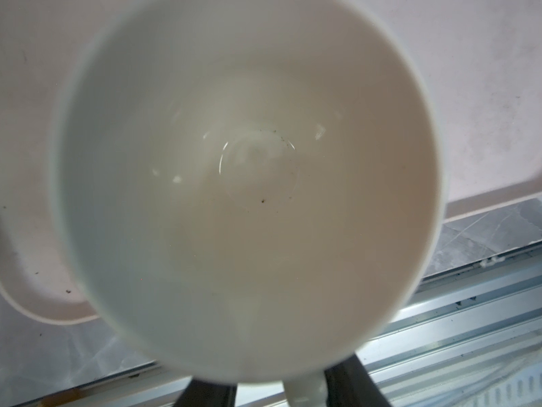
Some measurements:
### How far from the camera would you say the spot at pixel (535,392) is? Tell me briefly.
Looks like 20.0cm.

### Say the depth of the spot at pixel (512,393). Tell me briefly.
Maybe 19.9cm.

### Distance, the spot at pixel (541,394) to the spot at pixel (437,344)? Tell me briefly.
12.1cm

### Depth to the spot at pixel (364,322), please. Tell me briefly.
5.6cm.

### which is nearer, the spot at pixel (451,393) or the spot at pixel (50,310)
Answer in a sentence.
That would be the spot at pixel (50,310).

### Is the gap between the camera and the spot at pixel (437,344) smaller than 10cm? Reply YES or NO.
NO

### The spot at pixel (541,394) is how far from the camera? Answer in a sentence.
I'd estimate 20.1cm.

